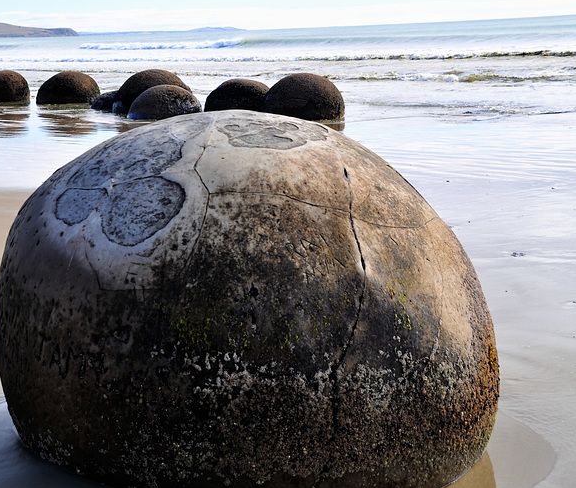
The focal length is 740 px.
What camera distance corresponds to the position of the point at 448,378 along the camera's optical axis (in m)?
2.37

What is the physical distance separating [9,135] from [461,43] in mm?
43122

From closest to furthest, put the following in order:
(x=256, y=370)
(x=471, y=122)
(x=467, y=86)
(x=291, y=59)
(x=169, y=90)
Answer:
(x=256, y=370) → (x=471, y=122) → (x=169, y=90) → (x=467, y=86) → (x=291, y=59)

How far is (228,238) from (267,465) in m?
0.69

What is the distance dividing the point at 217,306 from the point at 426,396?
73cm

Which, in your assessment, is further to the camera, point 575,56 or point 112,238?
point 575,56

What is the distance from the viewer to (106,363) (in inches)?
86.2

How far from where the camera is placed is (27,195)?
7.38 m

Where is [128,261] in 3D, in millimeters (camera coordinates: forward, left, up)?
(2194, 477, -52)

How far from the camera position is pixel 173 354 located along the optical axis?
2.13m

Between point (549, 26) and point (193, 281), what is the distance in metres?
75.4

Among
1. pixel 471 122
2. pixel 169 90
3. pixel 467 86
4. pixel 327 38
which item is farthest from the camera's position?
pixel 327 38

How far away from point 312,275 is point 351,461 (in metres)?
0.59

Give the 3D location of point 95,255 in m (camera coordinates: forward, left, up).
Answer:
(2.25, 0.59, -0.04)

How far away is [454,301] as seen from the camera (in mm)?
2463

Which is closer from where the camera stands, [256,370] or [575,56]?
[256,370]

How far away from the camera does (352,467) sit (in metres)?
2.27

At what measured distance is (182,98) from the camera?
629 inches

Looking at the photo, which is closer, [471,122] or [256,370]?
[256,370]

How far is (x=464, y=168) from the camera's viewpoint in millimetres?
8568

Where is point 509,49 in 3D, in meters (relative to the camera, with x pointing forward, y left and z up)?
(41.70, -12.57, 11.04)

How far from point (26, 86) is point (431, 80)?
1279cm

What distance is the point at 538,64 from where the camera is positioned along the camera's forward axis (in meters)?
28.2
